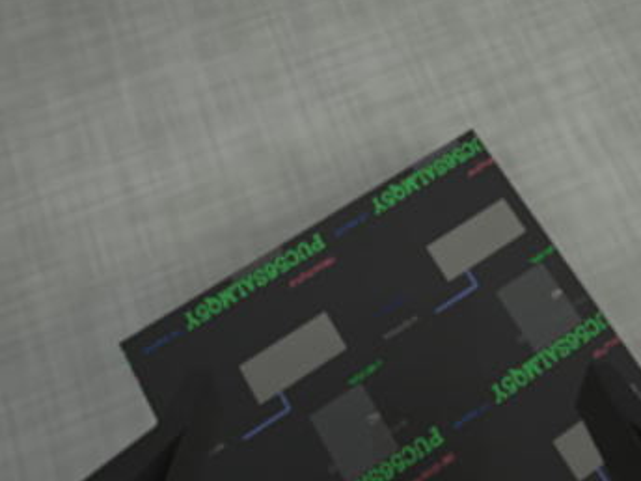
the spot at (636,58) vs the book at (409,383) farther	the spot at (636,58)
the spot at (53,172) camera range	0.21 m
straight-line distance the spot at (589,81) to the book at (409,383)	0.17 m
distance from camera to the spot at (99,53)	0.22 m
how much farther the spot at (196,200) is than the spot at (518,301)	0.05 m
